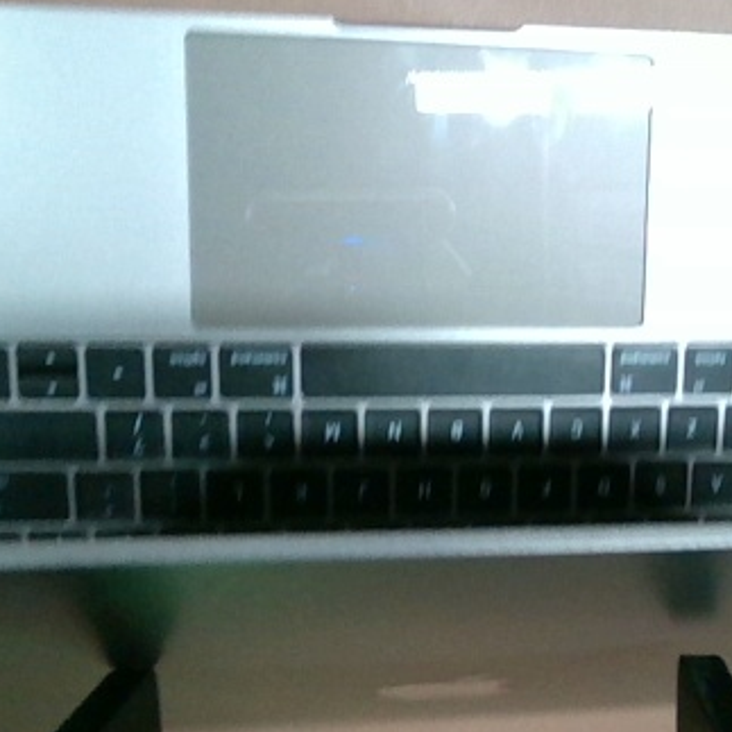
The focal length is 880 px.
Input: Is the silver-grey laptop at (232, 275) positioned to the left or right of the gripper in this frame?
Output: left
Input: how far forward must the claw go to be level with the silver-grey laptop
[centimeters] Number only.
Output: 9.7
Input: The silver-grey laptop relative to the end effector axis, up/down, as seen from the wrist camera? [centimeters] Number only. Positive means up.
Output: 7.5
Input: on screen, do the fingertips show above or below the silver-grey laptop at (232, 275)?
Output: below
